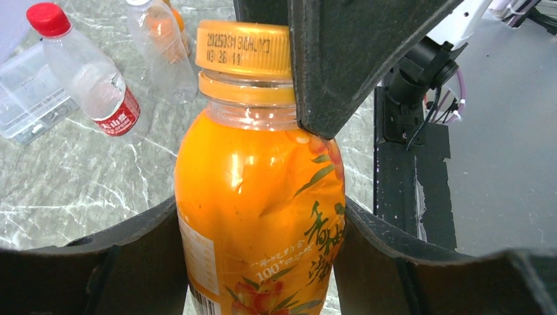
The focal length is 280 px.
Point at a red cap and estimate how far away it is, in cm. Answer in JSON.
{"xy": [47, 18], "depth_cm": 27.5}
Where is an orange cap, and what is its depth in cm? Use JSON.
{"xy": [242, 48], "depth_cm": 7.3}
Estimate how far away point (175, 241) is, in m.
0.101
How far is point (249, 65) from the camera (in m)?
0.073
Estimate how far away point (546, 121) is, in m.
0.509
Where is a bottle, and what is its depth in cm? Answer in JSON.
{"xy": [260, 170], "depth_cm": 8.1}
